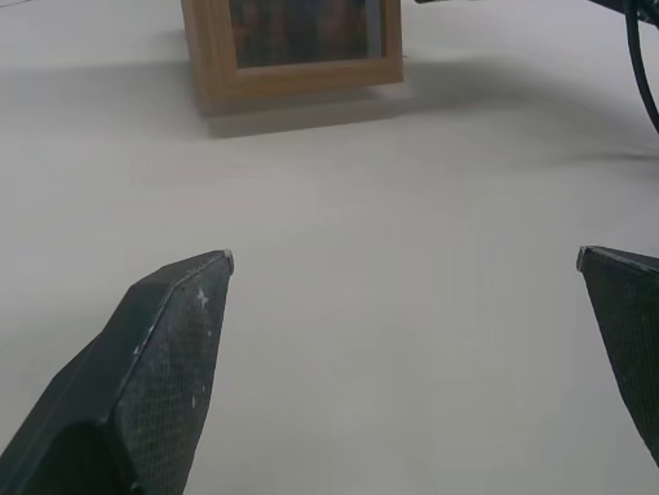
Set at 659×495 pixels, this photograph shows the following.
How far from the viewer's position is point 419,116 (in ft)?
1.00

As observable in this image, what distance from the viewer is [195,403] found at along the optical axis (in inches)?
3.14

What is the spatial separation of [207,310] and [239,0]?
20.1 centimetres

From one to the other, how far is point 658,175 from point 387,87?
0.18 m

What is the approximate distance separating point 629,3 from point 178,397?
0.980 ft

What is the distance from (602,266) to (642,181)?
24.8 cm

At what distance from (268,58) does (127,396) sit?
0.23 metres

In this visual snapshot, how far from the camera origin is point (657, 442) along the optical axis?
7.4 centimetres

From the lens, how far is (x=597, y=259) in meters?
0.09

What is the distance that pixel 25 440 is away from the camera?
57 millimetres

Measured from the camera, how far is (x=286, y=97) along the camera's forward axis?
29.1cm

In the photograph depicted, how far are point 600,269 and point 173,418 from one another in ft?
0.25

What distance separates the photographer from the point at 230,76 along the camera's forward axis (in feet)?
0.82

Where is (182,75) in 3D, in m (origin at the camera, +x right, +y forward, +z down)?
(-0.082, 0.283, -0.096)

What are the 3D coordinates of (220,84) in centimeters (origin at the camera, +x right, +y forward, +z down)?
(-5.3, 25.0, -8.0)

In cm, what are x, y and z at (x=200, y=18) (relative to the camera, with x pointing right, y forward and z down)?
(-6.0, 23.6, -10.7)

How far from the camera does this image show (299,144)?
0.27m

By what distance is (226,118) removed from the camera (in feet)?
0.87
